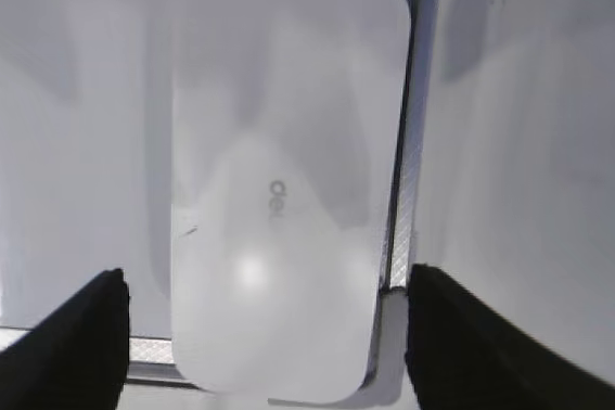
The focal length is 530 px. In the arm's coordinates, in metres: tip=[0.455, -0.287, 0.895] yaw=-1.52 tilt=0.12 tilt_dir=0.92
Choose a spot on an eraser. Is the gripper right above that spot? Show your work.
Eraser: at (283, 177)
Spot straight below the gripper: (275, 225)
Offset right in the image ≈ 0.003 m
Offset up in the image ≈ 0.015 m
Image right, in the arm's axes = (cos(yaw), sin(yaw)) = (cos(-1.52), sin(-1.52)) = (0.051, -0.999)
Image up, in the arm's axes = (-sin(yaw), cos(yaw)) = (0.999, 0.051)
Move = offset right * image right + offset up * image up = 0.003 * (0.051, -0.999) + 0.015 * (0.999, 0.051) = (0.015, -0.002) m
New position = tip + move = (0.455, -0.287) + (0.015, -0.002) = (0.470, -0.289) m
Distance to move = sqrt(0.015^2 + (-0.002)^2) = 0.015 m
Lined up (within 0.02 m)? 0.015 < 0.02, so yes
